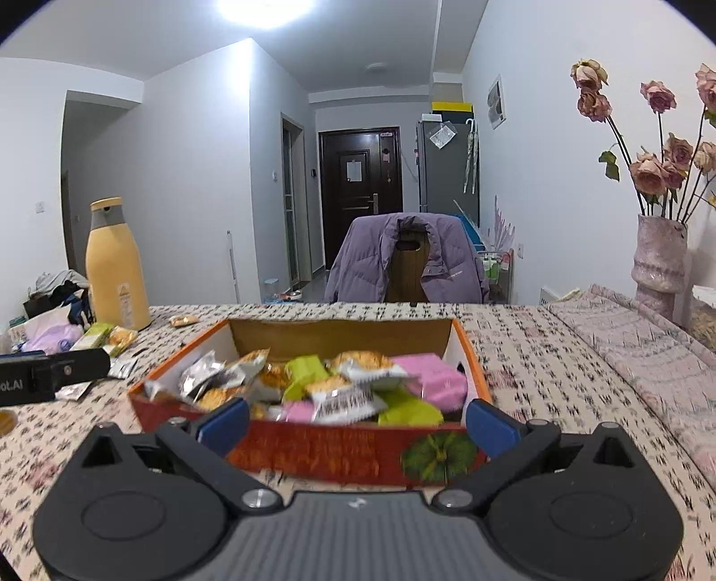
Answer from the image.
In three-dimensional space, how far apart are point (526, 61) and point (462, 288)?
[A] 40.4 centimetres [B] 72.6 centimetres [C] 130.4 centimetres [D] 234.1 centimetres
C
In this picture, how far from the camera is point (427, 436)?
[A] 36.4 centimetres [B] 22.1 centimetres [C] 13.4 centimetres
B
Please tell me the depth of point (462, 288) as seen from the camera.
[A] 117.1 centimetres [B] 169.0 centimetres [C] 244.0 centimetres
A
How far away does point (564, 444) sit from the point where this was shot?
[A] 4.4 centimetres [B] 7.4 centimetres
B
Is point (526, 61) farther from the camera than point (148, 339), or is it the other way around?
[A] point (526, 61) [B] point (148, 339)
A
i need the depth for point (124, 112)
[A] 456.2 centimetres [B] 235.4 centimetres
B
